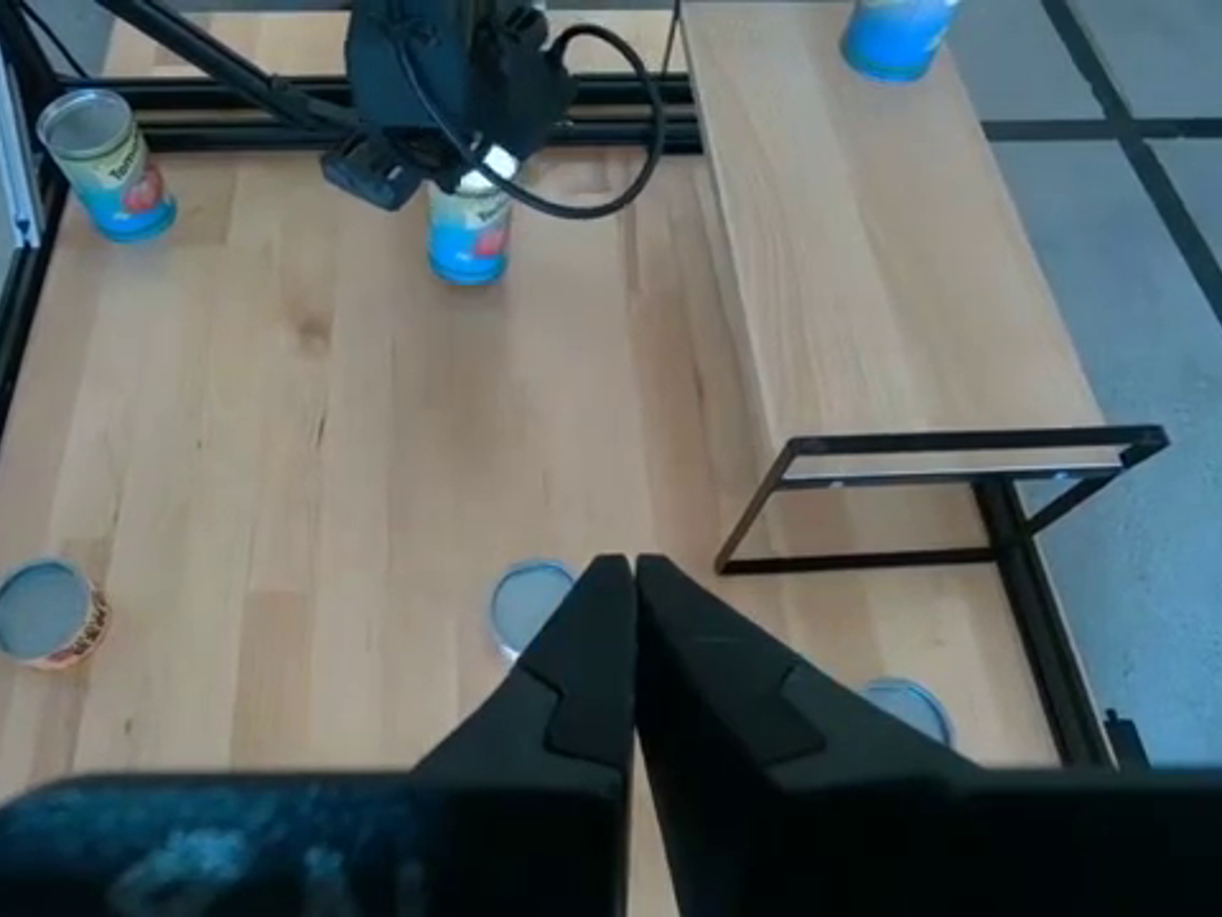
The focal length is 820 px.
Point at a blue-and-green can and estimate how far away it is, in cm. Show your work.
Position in the image: (902, 54)
Endpoints: (843, 40), (940, 40)
Apparent size = 940 - 843 = 97 px
True size ≈ 6.5 cm
Distance from the camera = focal length · true size / apparent size = 820 · 6.5 / 97 = 54.9 cm
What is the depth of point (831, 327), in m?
0.49
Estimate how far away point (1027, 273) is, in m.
0.52
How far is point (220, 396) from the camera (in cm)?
62.3
